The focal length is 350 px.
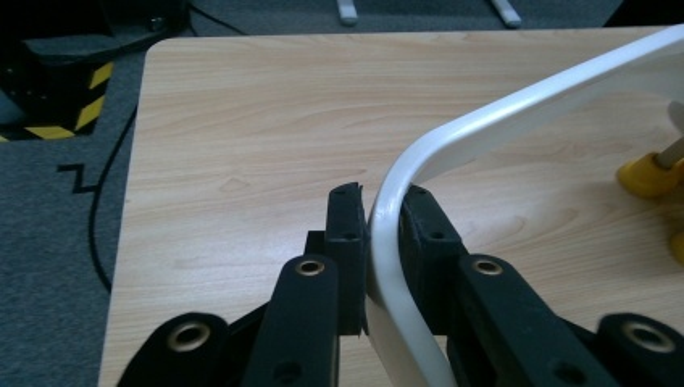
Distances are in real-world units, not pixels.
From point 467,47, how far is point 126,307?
15.46 inches

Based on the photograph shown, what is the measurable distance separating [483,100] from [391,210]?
292 mm

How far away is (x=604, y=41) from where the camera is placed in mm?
418

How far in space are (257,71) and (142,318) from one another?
22.8 centimetres

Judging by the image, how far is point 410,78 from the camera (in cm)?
34.6

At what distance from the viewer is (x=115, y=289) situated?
0.710 feet

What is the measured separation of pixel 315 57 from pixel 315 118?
0.08 metres

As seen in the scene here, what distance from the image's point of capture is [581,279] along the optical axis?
0.25 metres

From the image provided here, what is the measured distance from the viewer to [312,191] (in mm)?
268

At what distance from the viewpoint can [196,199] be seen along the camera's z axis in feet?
0.83

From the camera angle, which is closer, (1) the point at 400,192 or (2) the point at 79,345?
(1) the point at 400,192

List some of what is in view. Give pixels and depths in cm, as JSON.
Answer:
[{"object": "wooden table", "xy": [244, 121], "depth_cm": 29.6}]

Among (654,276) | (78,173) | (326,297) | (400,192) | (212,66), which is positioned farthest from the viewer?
(78,173)

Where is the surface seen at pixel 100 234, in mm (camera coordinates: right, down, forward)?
(-598, 99, 858)

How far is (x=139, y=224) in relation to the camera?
0.785 ft

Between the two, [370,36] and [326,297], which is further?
[370,36]

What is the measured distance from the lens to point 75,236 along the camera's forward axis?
2.790 ft

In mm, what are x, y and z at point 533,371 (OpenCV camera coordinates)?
(25, 24, 46)
